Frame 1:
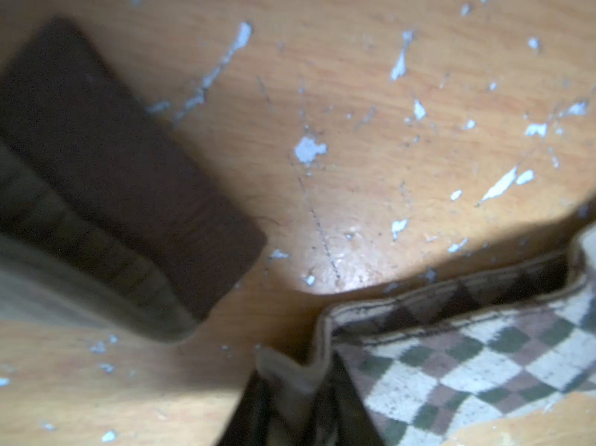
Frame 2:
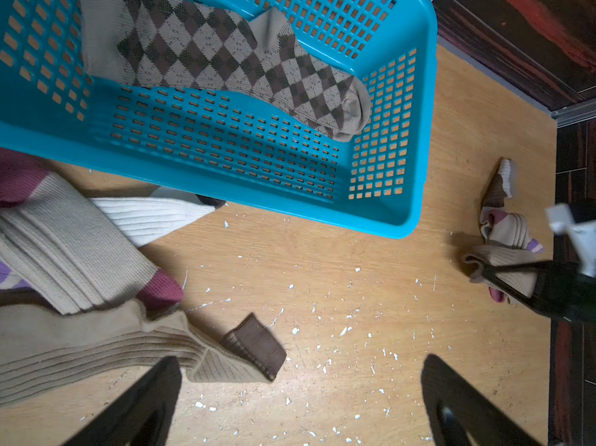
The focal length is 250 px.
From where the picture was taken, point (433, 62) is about 286 mm away.
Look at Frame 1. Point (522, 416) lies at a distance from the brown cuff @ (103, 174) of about 234 mm.
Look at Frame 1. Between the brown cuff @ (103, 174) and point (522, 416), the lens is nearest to the brown cuff @ (103, 174).
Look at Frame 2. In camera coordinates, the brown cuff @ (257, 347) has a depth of 295 mm.
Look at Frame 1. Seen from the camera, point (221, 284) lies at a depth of 78 mm.
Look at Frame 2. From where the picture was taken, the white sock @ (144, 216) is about 239 mm away.
